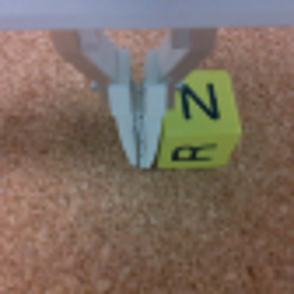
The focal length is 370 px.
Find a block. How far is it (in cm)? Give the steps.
Location: (204, 127)
Edge pixels: (199, 71), (199, 166)
Size in the image = 166 - 71 = 95 px
True size ~ 4.5 cm
Distance = focal length * true size / size in the image = 370 * 4.5 / 95 = 17.5 cm
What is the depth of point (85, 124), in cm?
19.8
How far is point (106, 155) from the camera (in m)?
0.189
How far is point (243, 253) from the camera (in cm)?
16.8
